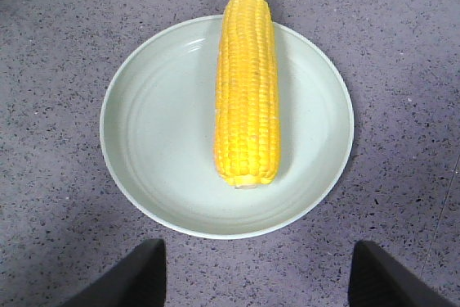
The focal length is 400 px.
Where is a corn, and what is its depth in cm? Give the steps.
Pixel: (247, 106)
Edge pixels: (216, 86), (277, 86)
Span in pixels = 277 - 216 = 61 px
True span ≈ 4.6 cm
Distance = focal length × true span / span in pixels = 400 × 4.6 / 61 = 30.2 cm
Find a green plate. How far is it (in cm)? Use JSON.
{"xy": [157, 119], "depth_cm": 32.6}
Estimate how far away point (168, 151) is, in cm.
31.6
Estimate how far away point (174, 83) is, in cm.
33.5
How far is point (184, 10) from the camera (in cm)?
38.0
